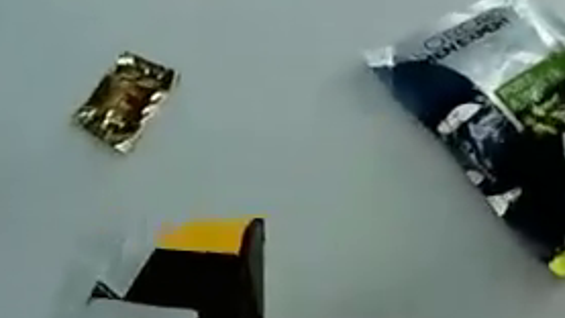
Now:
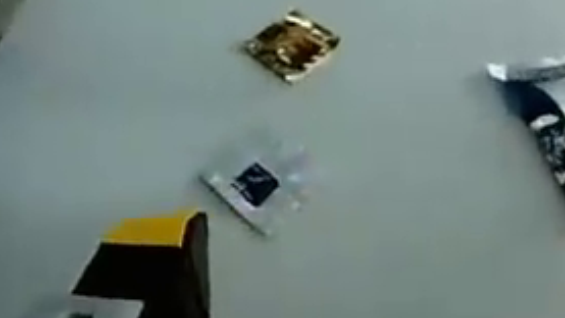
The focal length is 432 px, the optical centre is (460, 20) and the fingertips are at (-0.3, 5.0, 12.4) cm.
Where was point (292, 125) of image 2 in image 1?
[132, 213]
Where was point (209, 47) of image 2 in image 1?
[46, 128]
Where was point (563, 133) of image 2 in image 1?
[492, 125]
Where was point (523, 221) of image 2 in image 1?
[451, 277]
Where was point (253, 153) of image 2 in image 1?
[99, 265]
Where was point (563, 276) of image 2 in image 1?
out of view
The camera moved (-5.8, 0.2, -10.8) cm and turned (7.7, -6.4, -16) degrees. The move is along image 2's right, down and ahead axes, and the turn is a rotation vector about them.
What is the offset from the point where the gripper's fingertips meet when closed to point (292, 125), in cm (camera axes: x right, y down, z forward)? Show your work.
In image 1: (132, 213)
Lens distortion: too large to triangulate
Depth by eye: about 26.5 cm
Right of the camera: about -11.1 cm
Down from the camera: about 6.9 cm
Offset = (right, down, depth) - fingertips = (-11.1, 6.9, 26.5) - (-0.3, 5.0, 12.4) = (-10.8, 1.9, 14.1) cm
Is that point where the fingertips would close? no
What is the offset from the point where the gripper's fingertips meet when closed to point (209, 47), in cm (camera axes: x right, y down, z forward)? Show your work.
In image 1: (46, 128)
Lens distortion: too large to triangulate
Depth by eye: about 30.3 cm
Right of the camera: about -20.1 cm
Down from the camera: about 2.2 cm
Offset = (right, down, depth) - fingertips = (-20.1, 2.2, 30.3) - (-0.3, 5.0, 12.4) = (-19.8, -2.8, 17.9) cm
Is that point where the fingertips would close? no
